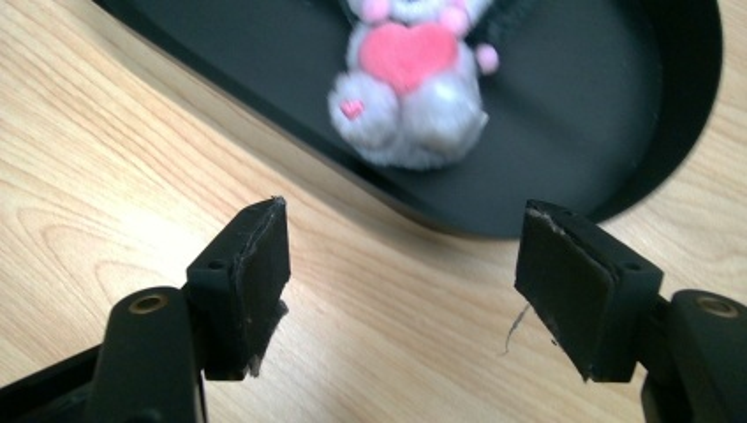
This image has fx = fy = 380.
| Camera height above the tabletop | 7 in |
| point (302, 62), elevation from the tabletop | 0 in |
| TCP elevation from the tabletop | 2 in |
